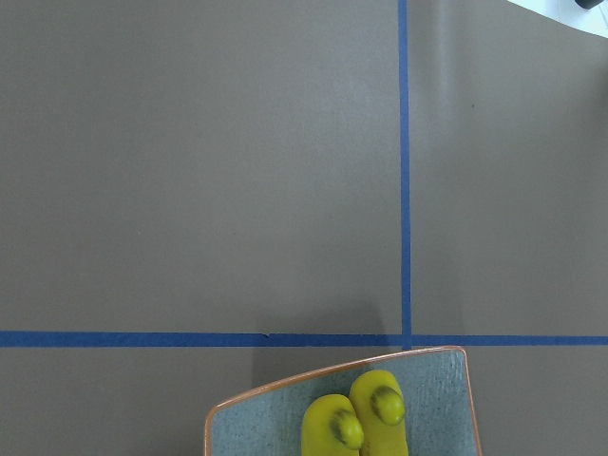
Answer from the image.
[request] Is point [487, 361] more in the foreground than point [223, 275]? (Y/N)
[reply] N
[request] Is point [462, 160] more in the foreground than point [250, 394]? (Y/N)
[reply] N
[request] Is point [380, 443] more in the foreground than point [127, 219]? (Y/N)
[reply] Y
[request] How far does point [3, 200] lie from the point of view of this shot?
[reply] I'd estimate 29.3cm.
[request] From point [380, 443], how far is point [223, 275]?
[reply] It comes to 16.3cm.
